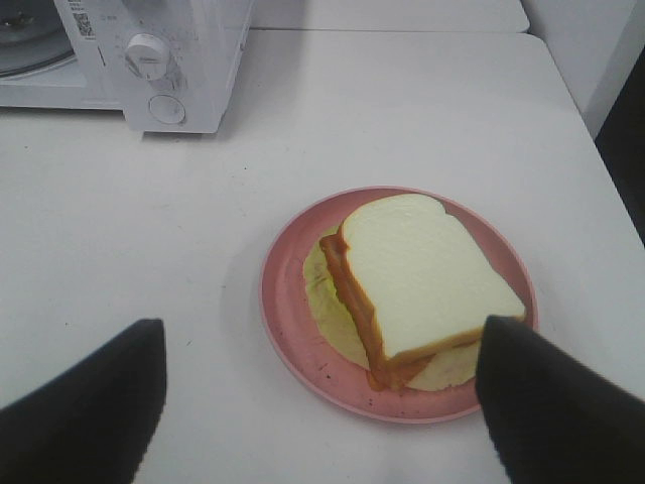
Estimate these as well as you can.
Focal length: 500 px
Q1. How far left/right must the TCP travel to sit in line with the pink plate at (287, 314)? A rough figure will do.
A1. 1 inch to the left

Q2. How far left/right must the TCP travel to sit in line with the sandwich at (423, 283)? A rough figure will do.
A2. 3 inches to the right

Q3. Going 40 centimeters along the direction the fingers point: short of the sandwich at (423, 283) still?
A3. No

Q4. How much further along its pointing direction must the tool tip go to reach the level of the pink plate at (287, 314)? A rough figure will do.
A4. 10 inches

